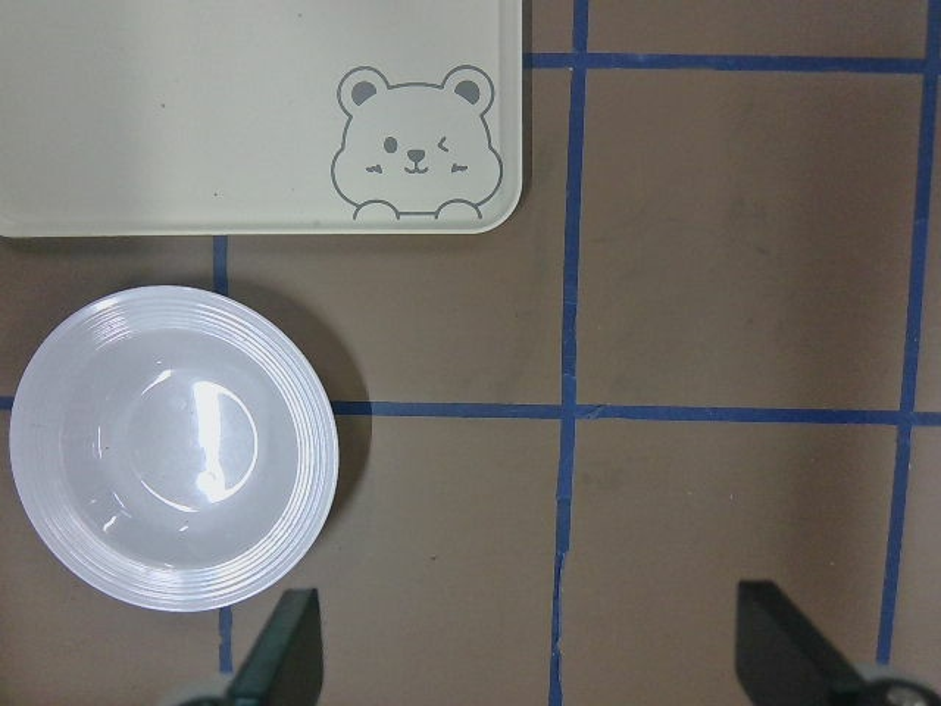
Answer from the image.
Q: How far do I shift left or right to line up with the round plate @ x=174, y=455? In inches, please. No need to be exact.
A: Left 9 in
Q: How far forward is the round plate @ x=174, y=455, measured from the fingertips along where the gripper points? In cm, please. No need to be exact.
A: ~32 cm
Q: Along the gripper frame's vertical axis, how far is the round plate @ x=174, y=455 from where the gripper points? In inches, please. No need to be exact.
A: Down 2 in
